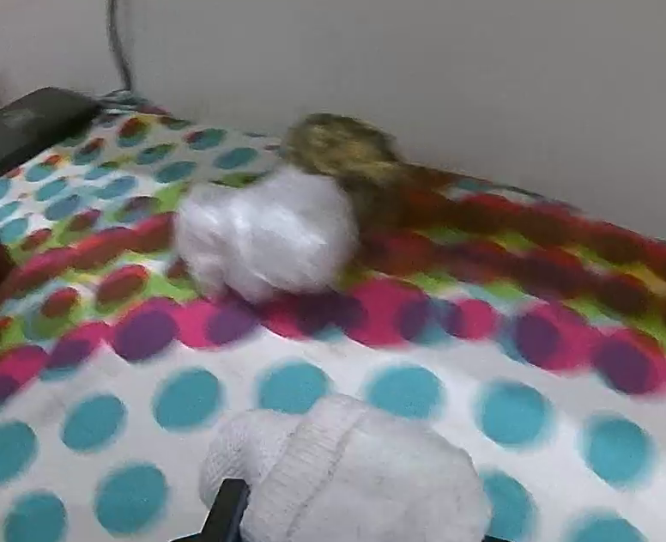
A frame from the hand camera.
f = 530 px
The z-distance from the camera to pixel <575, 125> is 8.4 inches.
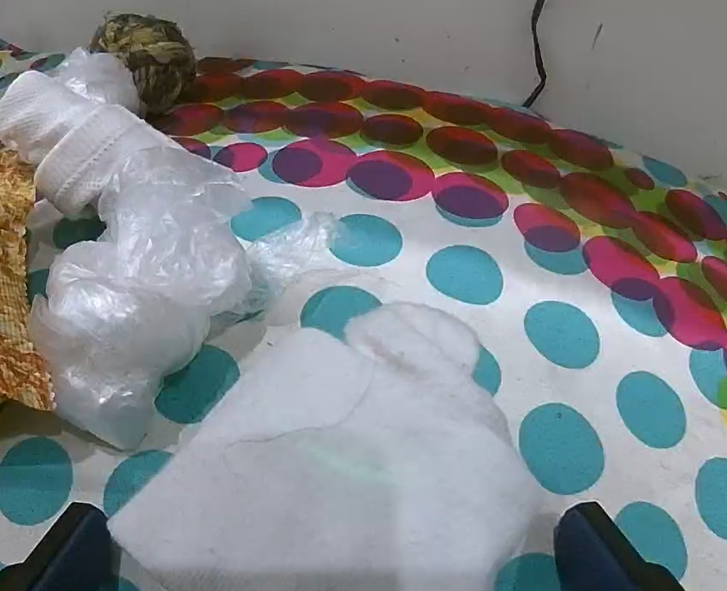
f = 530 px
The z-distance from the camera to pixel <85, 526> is 3.5 inches.
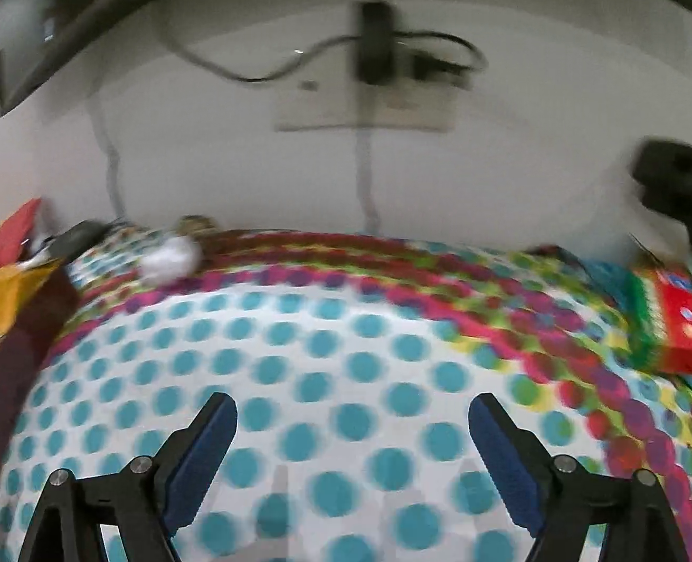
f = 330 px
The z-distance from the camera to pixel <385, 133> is 11.1 inches.
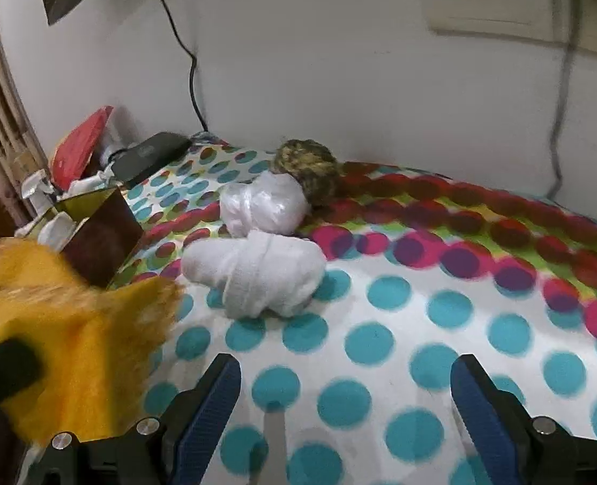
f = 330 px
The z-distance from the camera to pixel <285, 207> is 7.9 inches.
